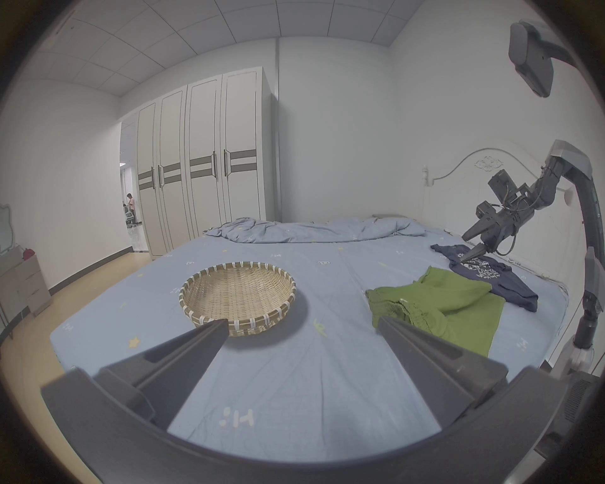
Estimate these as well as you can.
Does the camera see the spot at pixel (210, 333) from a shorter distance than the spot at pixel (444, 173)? yes
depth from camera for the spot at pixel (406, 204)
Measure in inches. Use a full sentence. From the viewpoint of this photo, the spot at pixel (406, 204) is 67.8 inches away.
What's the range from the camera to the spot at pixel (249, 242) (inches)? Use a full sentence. From where the picture was taken, the spot at pixel (249, 242) is about 36.8 inches away.
